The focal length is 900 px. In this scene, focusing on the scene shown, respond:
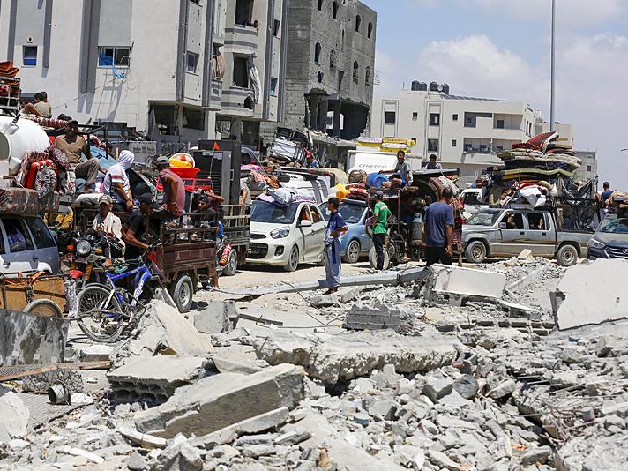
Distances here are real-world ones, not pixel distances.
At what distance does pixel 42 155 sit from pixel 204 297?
142 inches

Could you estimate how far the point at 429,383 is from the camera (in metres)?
8.61

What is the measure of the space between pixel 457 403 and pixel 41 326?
14.0 ft

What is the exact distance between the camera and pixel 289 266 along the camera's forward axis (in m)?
20.5

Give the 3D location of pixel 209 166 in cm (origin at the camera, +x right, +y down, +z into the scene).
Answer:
(-230, -153, 1993)

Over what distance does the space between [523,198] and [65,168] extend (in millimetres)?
17021

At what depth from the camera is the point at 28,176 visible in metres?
13.1

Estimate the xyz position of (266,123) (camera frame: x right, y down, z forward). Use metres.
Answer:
(-3.00, -7.15, 57.40)

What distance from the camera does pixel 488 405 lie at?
8762 millimetres

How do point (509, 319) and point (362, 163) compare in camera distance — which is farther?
point (362, 163)

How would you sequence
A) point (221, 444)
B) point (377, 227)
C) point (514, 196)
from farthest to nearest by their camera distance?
point (514, 196) > point (377, 227) > point (221, 444)

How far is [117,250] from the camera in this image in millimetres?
12947

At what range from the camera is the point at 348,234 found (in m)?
22.9

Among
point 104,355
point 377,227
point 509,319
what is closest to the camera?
point 104,355

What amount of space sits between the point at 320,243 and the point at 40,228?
1033 cm

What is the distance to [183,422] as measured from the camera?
6955 millimetres

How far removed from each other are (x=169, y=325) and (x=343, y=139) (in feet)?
197

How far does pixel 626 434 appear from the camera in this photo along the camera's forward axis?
7038 millimetres

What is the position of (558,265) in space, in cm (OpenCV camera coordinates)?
(682, 82, 2503)

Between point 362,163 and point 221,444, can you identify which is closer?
point 221,444

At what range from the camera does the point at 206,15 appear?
139ft

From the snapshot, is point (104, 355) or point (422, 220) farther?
point (422, 220)

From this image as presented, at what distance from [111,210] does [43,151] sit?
4.92 ft
